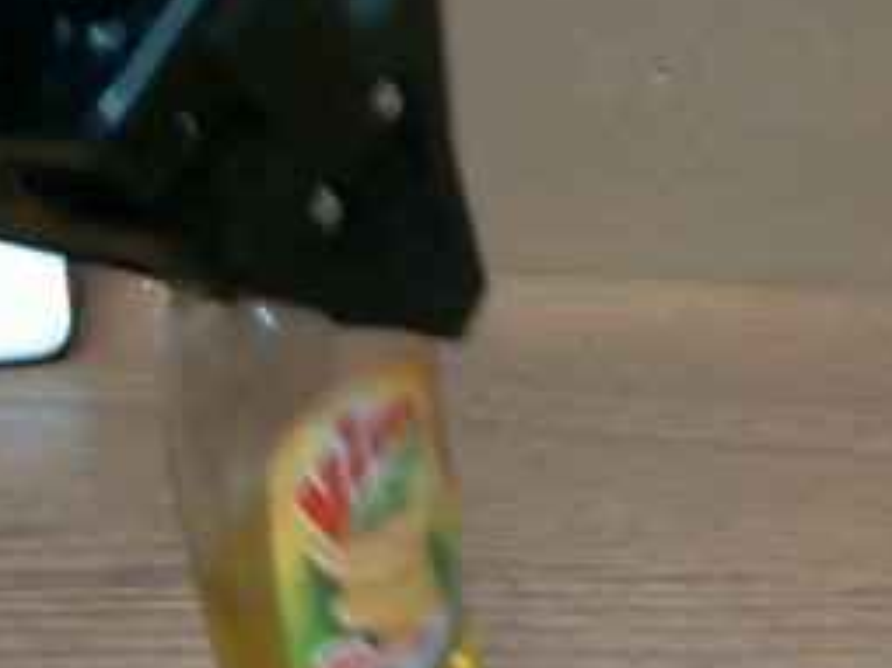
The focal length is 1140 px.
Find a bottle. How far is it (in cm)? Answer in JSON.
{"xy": [302, 396], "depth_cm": 20.7}
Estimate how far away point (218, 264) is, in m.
0.161
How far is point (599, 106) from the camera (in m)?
0.594
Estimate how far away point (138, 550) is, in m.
0.411
